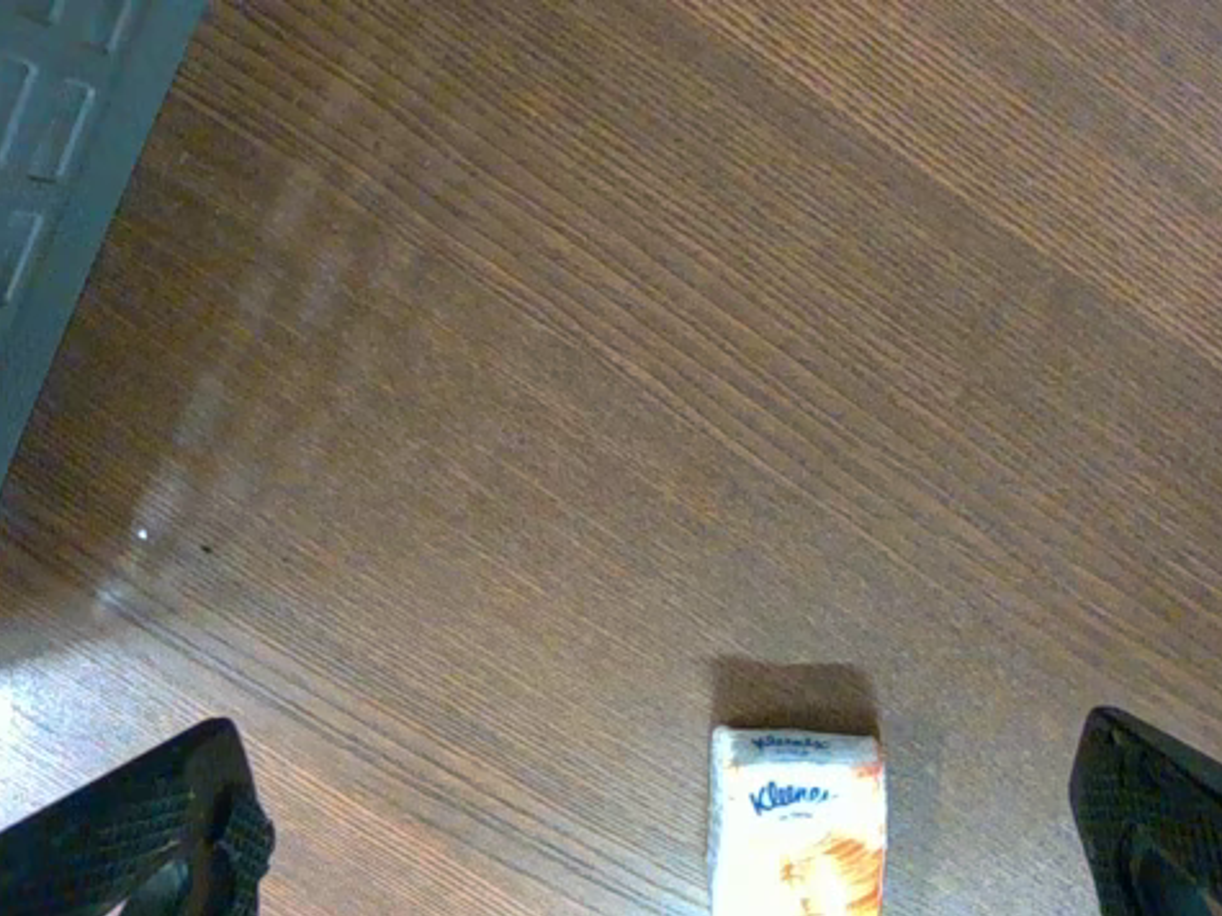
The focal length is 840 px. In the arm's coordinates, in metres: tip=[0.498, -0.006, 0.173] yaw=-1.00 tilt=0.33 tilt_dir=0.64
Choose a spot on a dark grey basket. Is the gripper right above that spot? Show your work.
Dark grey basket: pixel (1, 91)
Where the gripper would land: (678, 500)
Error right in the image ≈ -0.159 m
Error up in the image ≈ 0.107 m
Image right, in the arm's axes = (cos(yaw), sin(yaw)) = (cos(-1.00), sin(-1.00)) = (0.540, -0.841)
Image up, in the arm's axes = (-sin(yaw), cos(yaw)) = (0.841, 0.540)
Move = error right · image right + error up · image up = -0.159 · (0.540, -0.841) + 0.107 · (0.841, 0.540) = (0.004, 0.191) m
Goal = tip + move = (0.498, -0.006) + (0.004, 0.191) = (0.502, 0.185) m
Distance to move = √(0.004² + 0.191²) = 0.191 m
Lined up (within 0.02 m)? 0.191 ≥ 0.02, so no
